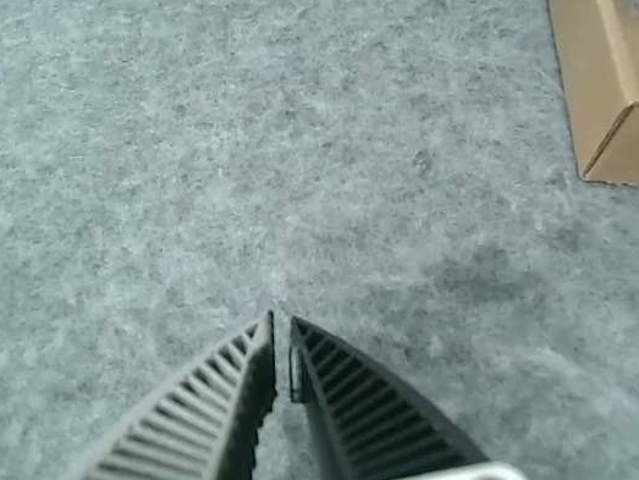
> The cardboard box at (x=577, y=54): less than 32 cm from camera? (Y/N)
Y.
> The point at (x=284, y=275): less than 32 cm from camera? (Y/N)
Y.
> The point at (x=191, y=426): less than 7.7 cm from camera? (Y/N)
N.
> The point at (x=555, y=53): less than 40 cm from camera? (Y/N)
Y.
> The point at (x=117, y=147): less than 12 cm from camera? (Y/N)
N.
